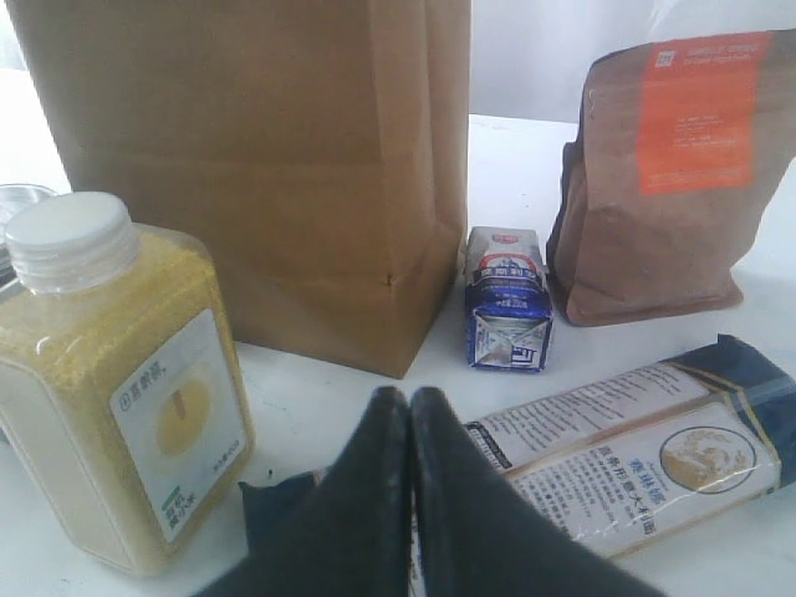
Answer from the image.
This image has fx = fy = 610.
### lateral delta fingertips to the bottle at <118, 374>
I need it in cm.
9.9 centimetres to the left.

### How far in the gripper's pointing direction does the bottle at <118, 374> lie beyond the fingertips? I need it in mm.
About 96 millimetres.

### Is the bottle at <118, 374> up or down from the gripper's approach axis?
Down.

